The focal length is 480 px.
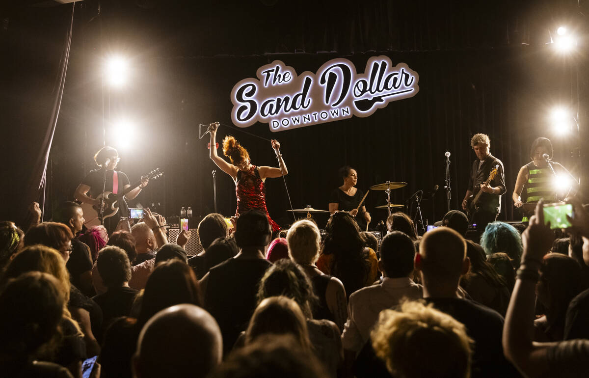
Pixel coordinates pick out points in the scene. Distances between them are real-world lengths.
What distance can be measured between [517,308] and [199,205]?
1047 centimetres

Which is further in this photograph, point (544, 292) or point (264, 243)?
point (264, 243)

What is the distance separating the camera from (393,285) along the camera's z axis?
2295 mm

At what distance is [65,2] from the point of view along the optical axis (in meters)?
5.91

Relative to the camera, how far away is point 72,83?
760cm

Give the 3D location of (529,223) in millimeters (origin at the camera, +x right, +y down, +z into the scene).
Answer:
(723, 106, 1459)

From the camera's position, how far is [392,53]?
10.8 m

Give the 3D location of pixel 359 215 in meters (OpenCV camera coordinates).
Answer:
(1.08, 0.45, 7.93)

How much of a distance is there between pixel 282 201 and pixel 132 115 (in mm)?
4092

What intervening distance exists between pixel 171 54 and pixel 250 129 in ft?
8.05

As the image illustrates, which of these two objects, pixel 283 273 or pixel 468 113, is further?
pixel 468 113

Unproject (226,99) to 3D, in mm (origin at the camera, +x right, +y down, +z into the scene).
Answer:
(-1604, -2114, 11211)

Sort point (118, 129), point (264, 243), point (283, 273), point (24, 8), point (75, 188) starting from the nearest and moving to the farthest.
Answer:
1. point (283, 273)
2. point (264, 243)
3. point (24, 8)
4. point (75, 188)
5. point (118, 129)

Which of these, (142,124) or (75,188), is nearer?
(75,188)

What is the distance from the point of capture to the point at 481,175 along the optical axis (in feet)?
23.4

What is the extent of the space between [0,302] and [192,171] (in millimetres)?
10035

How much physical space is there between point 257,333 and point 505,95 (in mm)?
10960

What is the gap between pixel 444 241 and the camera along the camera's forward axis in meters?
1.81

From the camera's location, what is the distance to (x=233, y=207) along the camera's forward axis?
1140 centimetres

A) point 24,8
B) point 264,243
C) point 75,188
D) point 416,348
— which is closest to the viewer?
point 416,348

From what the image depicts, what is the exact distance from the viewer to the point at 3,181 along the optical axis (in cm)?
568

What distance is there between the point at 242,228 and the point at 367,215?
5.38 m

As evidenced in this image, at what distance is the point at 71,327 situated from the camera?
6.70ft
